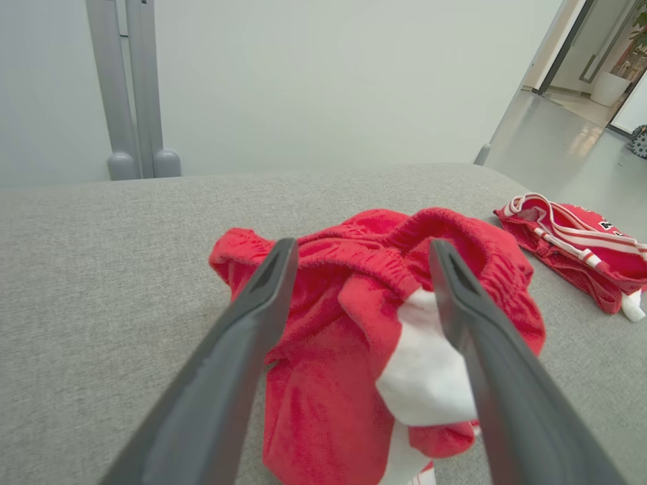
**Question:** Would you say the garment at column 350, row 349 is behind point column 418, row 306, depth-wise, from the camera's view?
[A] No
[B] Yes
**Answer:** [B]

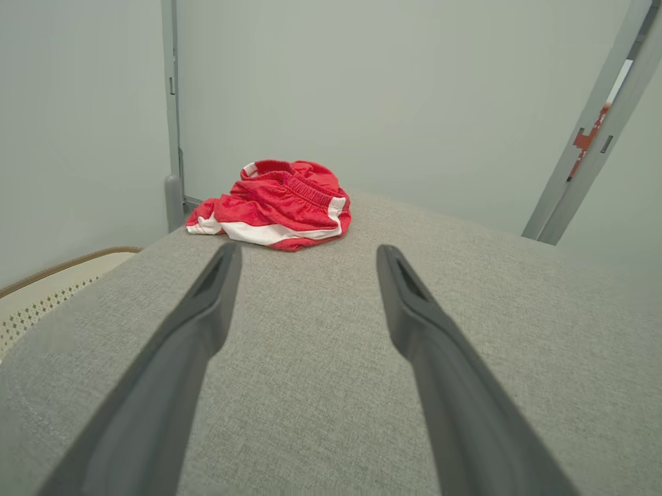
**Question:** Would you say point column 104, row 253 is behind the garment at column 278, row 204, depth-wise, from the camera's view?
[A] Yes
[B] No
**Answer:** [A]

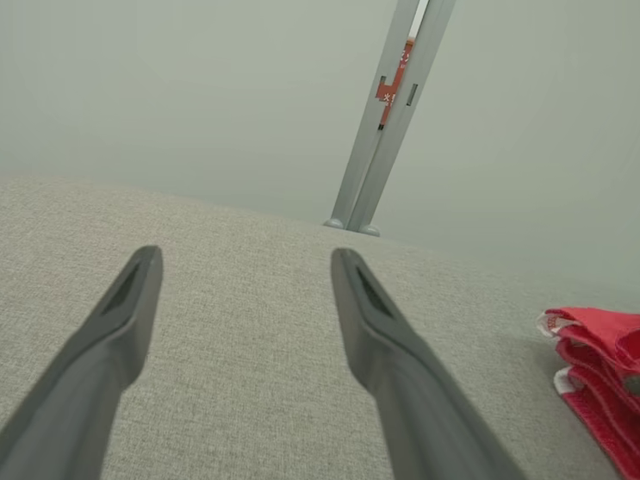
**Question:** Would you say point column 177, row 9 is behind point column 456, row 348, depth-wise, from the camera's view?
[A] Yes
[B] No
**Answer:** [A]

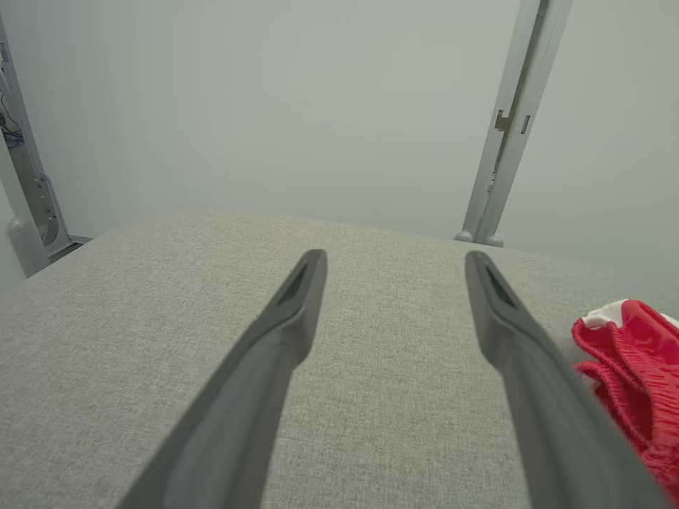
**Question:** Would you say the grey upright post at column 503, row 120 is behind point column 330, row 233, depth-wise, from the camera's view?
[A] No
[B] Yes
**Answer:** [B]

